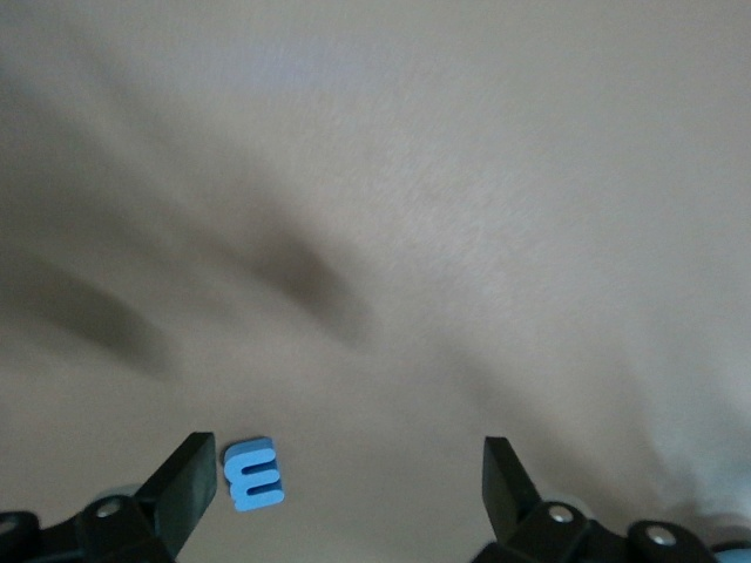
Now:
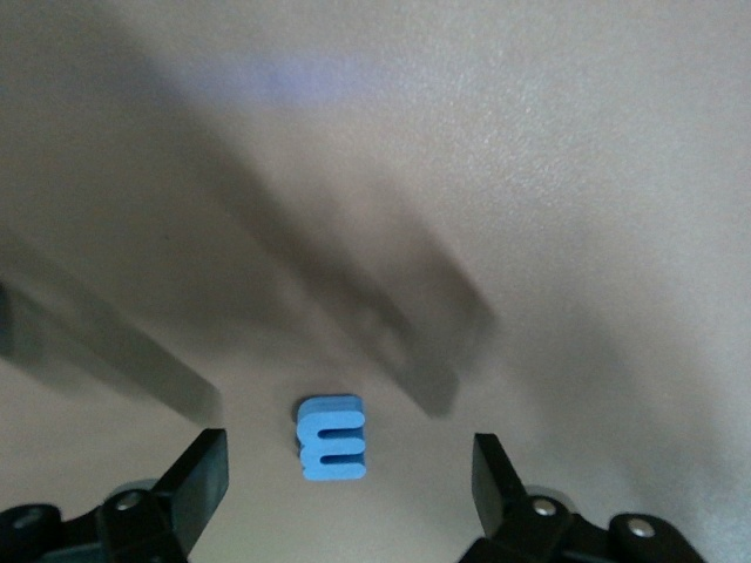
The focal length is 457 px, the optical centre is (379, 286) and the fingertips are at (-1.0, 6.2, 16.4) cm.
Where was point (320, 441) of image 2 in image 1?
[244, 477]
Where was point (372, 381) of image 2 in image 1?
[276, 423]
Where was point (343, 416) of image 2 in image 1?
[259, 454]
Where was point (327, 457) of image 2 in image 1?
[252, 489]
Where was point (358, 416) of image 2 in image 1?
[270, 452]
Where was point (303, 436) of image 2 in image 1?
[230, 476]
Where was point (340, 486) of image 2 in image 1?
[265, 511]
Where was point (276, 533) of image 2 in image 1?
out of view
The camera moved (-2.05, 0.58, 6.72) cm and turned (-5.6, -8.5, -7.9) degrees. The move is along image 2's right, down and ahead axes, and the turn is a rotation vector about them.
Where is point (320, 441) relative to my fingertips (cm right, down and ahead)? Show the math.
Same point in image 1: (244, 477)
Lens distortion: small
With the camera's turn undone = (244, 477) rotated by (5.6, 8.5, 7.9) degrees = (298, 407)
Parallax in y = 407 - 441 = -34 px
Pixels from centre = 407 - 286 = 121 px
Depth = (focal length × move down - pixels from centre × move ahead) / parallax = (457 × 0.58 - 121 × 6.72) / (-34) = (265.06 - 813.12) / (-34) = -548.06 / (-34) = 16.1 cm
Right of the camera = (x - centre x) × depth / focal length = (320 - 379) × 16.1 / 457 = -2.1 cm
Down from the camera = (y - centre y) × depth / focal length = (441 - 286) × 16.1 / 457 = 5.5 cm
From the fingertips = (right, down, depth) - fingertips = (-2.1, 5.5, 16.1) - (-1.0, 6.2, 16.4) = (-1.1, -0.7, -0.3) cm
Would closing now pinch that exact spot? yes
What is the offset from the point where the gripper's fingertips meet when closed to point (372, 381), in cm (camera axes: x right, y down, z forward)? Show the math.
Same point in image 1: (276, 423)
Lens distortion: small
With the camera's turn undone = (276, 423) rotated by (5.6, 8.5, 7.9) degrees = (333, 363)
Parallax in x = 333 - 372 = -39 px
Pixels from centre = 333 - 379 = -46 px
Depth = (focal length × move right - pixels from centre × move ahead) / parallax = (457 × (-2.05) - (-46) × 6.72) / (-39) = (-936.85 - (-309.12)) / (-39) = -627.73 / (-39) = 16.1 cm
Right of the camera = (x - centre x) × depth / focal length = (372 - 379) × 16.1 / 457 = -0.2 cm
Down from the camera = (y - centre y) × depth / focal length = (381 - 286) × 16.1 / 457 = 3.3 cm
From the fingertips = (right, down, depth) - fingertips = (-0.2, 3.3, 16.1) - (-1.0, 6.2, 16.4) = (0.8, -2.9, -0.3) cm
Would closing now pinch that exact spot? no
